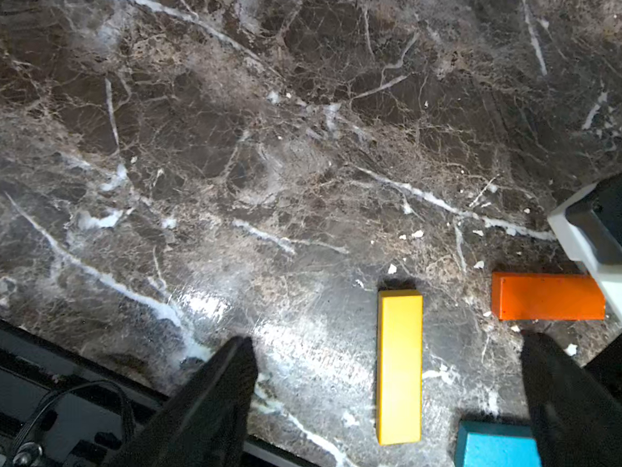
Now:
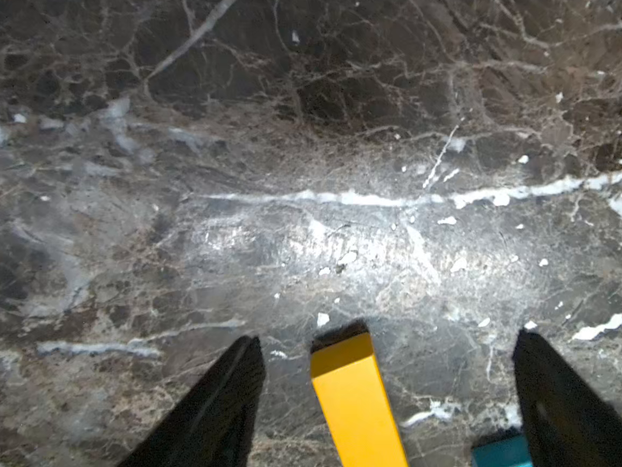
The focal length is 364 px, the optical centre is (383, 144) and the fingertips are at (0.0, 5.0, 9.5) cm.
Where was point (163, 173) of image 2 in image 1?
[341, 146]
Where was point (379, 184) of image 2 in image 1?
[446, 195]
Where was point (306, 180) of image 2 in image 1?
[409, 177]
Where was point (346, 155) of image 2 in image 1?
[434, 172]
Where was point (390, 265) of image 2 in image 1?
[440, 248]
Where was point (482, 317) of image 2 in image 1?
[486, 309]
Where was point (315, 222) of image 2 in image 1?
[407, 204]
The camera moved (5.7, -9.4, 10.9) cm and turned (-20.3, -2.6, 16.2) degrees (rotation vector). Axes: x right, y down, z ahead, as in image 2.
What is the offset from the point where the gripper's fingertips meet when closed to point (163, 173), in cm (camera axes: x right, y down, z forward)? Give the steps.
In image 1: (341, 146)
Lens distortion: small
Without the rotation = (341, 146) rotated by (20.3, 2.6, -16.2) degrees = (339, 24)
Disparity in x = 339 - 163 = 176 px
Pixels from centre = 339 - 383 = -44 px
Depth = (focal length * move right - pixels from centre * move ahead) / disparity = (364 * 5.7 - (-44) * 10.9) / 176 = (2074.8 - (-479.6)) / 176 = 2554.4 / 176 = 14.5 cm
Right of the camera = (x - centre x) * depth / focal length = (163 - 383) * 14.5 / 364 = -8.8 cm
Down from the camera = (y - centre y) * depth / focal length = (173 - 144) * 14.5 / 364 = 1.2 cm
From the fingertips = (right, down, depth) - fingertips = (-8.8, 1.2, 14.5) - (0.0, 5.0, 9.5) = (-8.8, -3.8, 5.0) cm
If I closed now, would that point be between the fingertips? no
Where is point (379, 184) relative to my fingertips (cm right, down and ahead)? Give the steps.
In image 1: (446, 195)
Lens distortion: small
Without the rotation = (446, 195) rotated by (20.3, 2.6, -16.2) degrees = (458, 43)
Disparity in y = 43 - 184 = -141 px
Pixels from centre = 43 - 144 = -101 px
Depth = (focal length * move down - pixels from centre * move ahead) / disparity = (364 * (-9.4) - (-101) * 10.9) / (-141) = (-3421.6 - (-1100.9)) / (-141) = -2320.7 / (-141) = 16.5 cm
Right of the camera = (x - centre x) * depth / focal length = (379 - 383) * 16.5 / 364 = -0.2 cm
Down from the camera = (y - centre y) * depth / focal length = (184 - 144) * 16.5 / 364 = 1.8 cm
From the fingertips = (right, down, depth) - fingertips = (-0.2, 1.8, 16.5) - (0.0, 5.0, 9.5) = (-0.2, -3.2, 7.0) cm
If I closed now, would that point be between the fingertips? no
